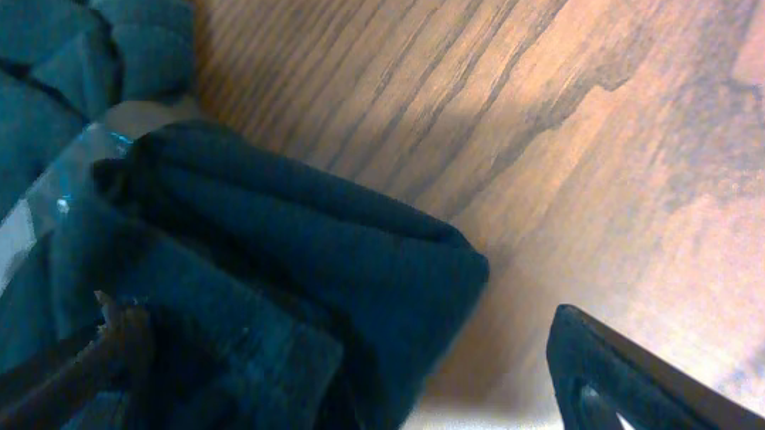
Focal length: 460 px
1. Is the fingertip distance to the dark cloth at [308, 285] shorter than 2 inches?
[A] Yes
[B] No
A
